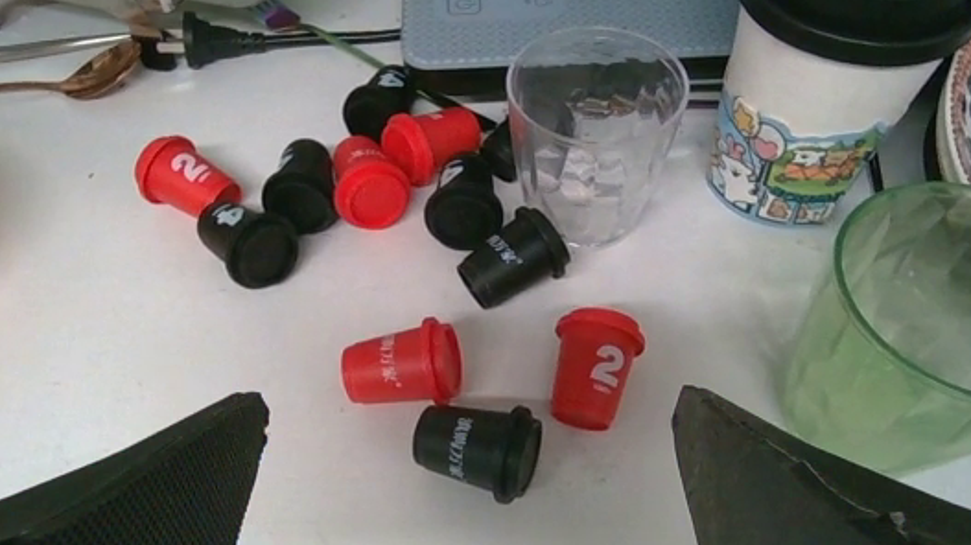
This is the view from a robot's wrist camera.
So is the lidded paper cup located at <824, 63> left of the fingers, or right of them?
Right
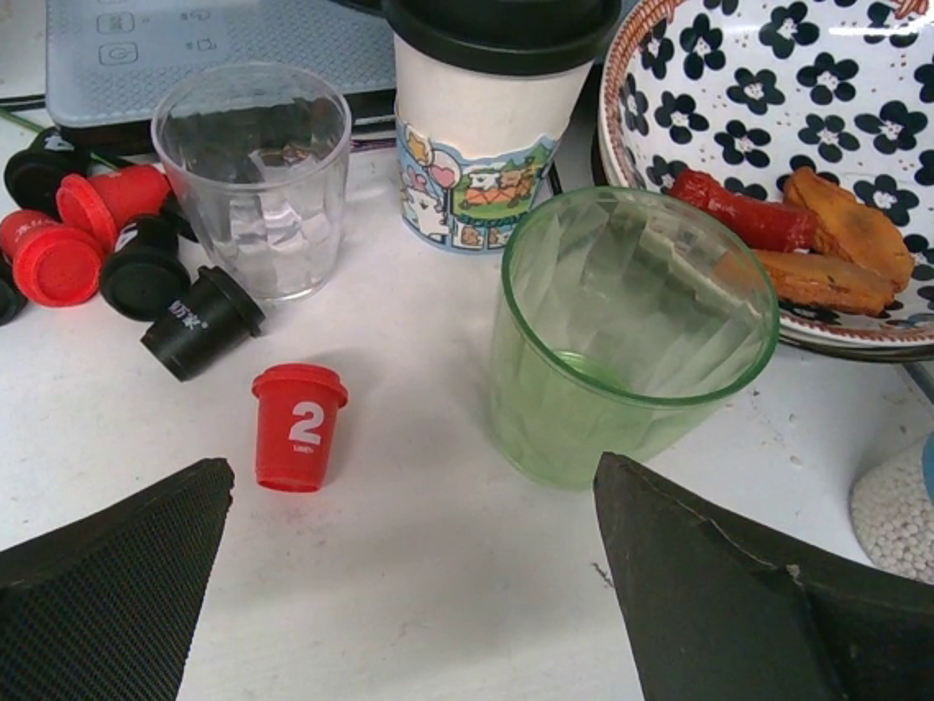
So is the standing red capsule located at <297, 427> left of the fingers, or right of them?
Left
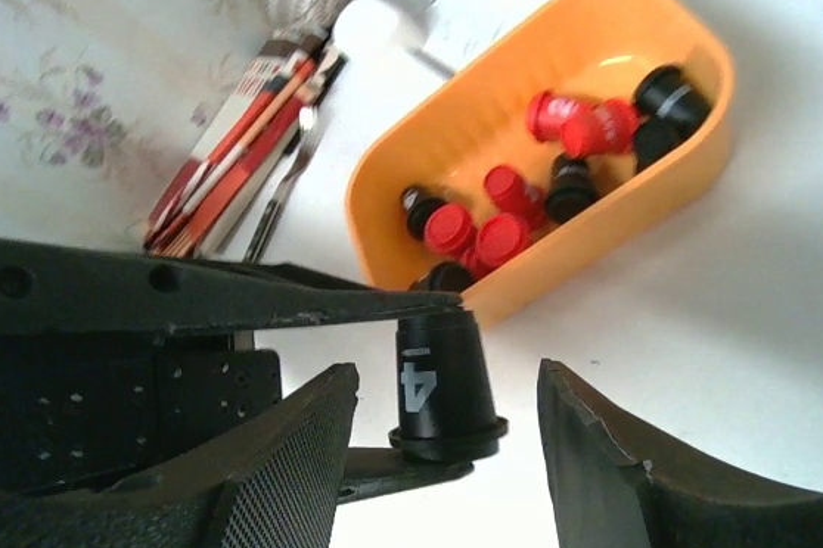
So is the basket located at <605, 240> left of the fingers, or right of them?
Right
